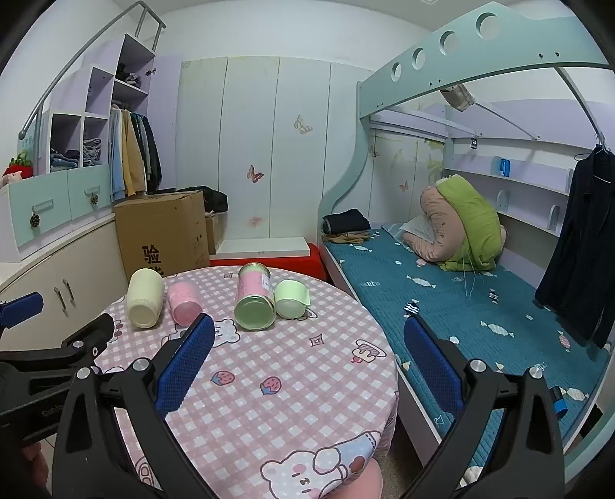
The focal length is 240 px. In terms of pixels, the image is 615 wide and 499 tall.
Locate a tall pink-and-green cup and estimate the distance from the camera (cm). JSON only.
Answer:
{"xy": [255, 301], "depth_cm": 35.9}

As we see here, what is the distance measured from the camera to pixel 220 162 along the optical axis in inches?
62.32

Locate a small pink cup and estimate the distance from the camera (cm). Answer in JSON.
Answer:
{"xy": [185, 303], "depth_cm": 35.1}

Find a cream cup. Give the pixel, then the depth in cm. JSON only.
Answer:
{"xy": [144, 303], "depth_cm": 32.4}

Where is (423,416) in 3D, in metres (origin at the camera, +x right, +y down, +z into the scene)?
(0.314, 0.450, 0.470)

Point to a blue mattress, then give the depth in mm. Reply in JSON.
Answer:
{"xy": [461, 307], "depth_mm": 892}

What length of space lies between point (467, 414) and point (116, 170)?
59.92 inches

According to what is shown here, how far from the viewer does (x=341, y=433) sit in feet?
0.666

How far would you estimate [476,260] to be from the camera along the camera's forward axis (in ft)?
3.855

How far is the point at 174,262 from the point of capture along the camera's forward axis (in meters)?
1.070

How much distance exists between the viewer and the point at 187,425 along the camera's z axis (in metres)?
0.193

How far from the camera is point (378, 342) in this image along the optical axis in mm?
350

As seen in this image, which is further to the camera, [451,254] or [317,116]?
[317,116]

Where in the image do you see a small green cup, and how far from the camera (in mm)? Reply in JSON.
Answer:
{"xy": [291, 298], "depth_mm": 393}

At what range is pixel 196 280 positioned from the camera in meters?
0.532

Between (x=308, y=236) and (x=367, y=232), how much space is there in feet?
1.579

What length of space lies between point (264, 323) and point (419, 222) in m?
1.476

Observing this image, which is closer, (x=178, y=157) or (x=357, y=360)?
(x=357, y=360)

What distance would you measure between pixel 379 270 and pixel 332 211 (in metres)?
0.733

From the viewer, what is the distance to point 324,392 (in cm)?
26.2

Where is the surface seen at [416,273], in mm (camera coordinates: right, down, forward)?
(609, 131, 1230)
